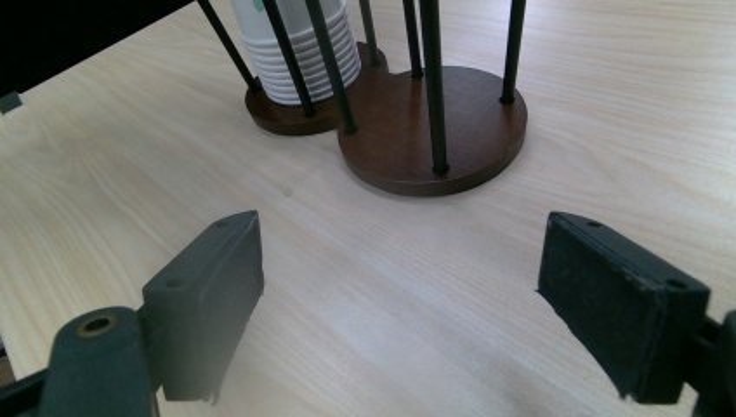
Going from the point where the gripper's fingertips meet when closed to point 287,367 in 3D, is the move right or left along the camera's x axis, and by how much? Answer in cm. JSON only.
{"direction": "left", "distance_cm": 4.1}

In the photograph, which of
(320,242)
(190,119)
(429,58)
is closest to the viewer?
(429,58)

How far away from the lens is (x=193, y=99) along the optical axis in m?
0.319

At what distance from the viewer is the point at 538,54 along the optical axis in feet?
0.837

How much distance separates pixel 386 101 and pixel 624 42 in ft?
0.529

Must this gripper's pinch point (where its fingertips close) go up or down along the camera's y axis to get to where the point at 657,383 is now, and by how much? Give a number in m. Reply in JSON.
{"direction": "down", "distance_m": 0.023}

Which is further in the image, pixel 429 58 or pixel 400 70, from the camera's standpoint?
pixel 400 70

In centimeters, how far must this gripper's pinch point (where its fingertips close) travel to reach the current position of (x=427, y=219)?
7.5

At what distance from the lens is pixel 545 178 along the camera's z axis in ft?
0.609

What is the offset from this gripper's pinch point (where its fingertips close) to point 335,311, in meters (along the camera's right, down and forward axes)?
(-0.022, 0.038, 0.050)

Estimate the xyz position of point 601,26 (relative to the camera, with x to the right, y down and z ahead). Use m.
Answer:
(0.164, -0.127, 0.262)

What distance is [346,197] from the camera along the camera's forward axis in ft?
0.676

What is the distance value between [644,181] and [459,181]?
0.084 metres

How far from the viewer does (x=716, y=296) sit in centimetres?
13.4

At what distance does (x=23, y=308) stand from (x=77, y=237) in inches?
1.86

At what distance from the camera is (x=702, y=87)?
20.3cm

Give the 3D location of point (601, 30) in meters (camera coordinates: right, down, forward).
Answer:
(0.162, -0.123, 0.259)

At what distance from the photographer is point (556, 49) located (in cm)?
25.5

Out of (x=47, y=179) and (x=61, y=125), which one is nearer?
(x=47, y=179)

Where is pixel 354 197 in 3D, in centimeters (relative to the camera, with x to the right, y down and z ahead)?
(-0.7, -0.6, 20.5)

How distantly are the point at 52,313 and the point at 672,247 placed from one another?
0.292 metres

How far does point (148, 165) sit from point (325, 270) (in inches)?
6.81

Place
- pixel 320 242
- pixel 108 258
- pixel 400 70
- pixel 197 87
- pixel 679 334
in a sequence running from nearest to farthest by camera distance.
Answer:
pixel 679 334 → pixel 320 242 → pixel 108 258 → pixel 400 70 → pixel 197 87

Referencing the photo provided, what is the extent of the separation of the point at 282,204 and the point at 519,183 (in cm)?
12.7

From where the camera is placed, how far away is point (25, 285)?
213mm

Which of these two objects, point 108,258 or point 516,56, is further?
point 108,258

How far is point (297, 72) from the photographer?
22.1 centimetres
